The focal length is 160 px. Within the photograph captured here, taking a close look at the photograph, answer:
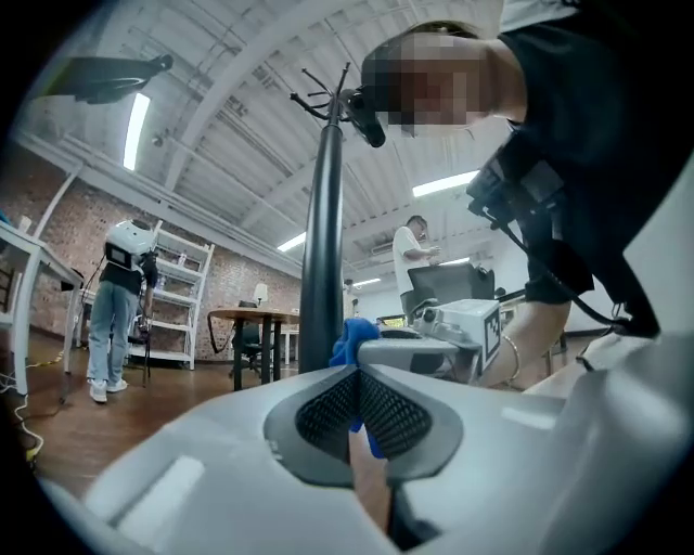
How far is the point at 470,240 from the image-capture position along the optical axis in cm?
372.0

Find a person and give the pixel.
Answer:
(118, 308)

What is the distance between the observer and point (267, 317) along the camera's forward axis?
124.7 cm

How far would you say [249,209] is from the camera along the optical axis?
2.787 meters

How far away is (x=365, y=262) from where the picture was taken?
4601 mm

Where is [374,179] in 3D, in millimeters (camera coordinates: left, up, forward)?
(-369, 1698, 2423)

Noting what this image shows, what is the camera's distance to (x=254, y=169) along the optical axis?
6.659ft

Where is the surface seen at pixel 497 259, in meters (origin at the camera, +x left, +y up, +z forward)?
(-4.299, 0.682, 3.914)

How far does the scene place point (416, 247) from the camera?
52.36 inches

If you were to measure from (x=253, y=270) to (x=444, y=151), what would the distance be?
4.310 m

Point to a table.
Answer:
[255, 318]

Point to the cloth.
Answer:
(350,338)

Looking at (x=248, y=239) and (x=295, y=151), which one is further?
(x=248, y=239)

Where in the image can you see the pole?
(322, 250)

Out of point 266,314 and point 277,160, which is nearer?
point 266,314

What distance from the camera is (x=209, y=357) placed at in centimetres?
221.1

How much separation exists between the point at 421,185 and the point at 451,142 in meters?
0.870

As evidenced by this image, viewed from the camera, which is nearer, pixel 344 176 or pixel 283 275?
pixel 344 176

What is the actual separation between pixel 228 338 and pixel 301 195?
3017 millimetres

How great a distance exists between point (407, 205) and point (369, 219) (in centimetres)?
83.4

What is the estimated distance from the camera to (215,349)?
48.26 inches
